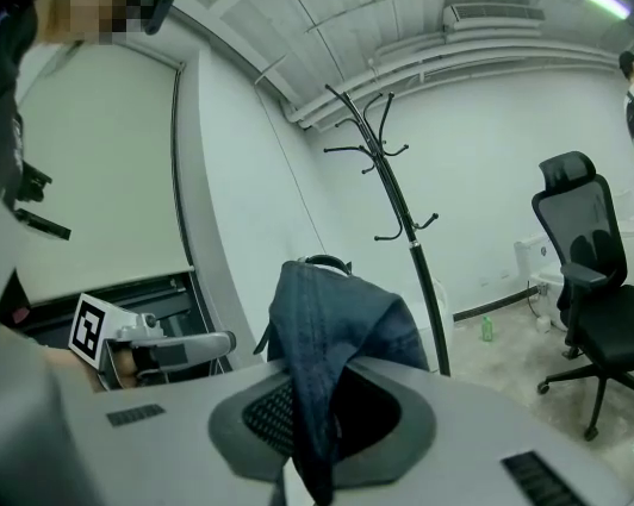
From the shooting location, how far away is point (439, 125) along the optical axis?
147.0cm

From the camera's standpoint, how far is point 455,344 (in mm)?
1204

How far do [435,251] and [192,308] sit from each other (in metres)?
1.983

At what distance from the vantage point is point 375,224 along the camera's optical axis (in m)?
1.855

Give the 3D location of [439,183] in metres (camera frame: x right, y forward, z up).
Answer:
(1.216, 1.548, 0.716)

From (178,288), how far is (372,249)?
1723 millimetres

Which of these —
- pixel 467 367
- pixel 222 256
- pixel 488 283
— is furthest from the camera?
pixel 488 283

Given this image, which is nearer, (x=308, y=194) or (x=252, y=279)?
(x=252, y=279)

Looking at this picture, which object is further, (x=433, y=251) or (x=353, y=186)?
(x=353, y=186)

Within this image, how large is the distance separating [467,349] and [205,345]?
69.68 inches

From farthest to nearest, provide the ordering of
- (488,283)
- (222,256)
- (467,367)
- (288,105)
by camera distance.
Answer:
(288,105) > (488,283) > (467,367) > (222,256)

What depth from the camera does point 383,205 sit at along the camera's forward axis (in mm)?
1814

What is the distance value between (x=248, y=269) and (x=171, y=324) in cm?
40.2

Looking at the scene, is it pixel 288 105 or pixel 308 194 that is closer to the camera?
pixel 308 194

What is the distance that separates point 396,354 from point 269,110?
191.3cm

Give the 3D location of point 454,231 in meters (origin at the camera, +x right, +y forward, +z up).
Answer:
(1.359, 1.516, 0.234)

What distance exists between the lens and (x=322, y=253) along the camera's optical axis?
1.306 meters

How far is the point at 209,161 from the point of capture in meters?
0.640

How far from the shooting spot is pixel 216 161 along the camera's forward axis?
0.676 m

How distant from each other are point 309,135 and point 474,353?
9.330 feet

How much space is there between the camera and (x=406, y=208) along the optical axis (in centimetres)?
66.1

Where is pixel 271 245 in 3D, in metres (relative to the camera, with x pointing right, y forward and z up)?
(-0.215, 0.832, 0.035)

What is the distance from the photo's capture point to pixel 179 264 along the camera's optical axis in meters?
0.623
